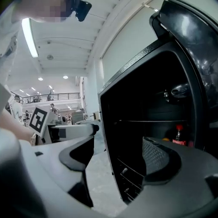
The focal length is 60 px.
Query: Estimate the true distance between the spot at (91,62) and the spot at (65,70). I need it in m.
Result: 1.29 metres
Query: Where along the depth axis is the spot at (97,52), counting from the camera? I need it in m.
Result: 1.55 metres
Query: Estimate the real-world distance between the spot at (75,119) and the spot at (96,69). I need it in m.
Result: 1.97 metres
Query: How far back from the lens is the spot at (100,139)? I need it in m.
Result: 1.41 metres
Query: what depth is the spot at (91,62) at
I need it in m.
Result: 1.97 metres
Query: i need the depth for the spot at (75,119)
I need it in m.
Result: 2.42 metres
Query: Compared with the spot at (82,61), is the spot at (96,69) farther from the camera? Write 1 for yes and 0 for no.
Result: 0
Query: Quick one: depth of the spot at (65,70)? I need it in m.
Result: 2.26 metres
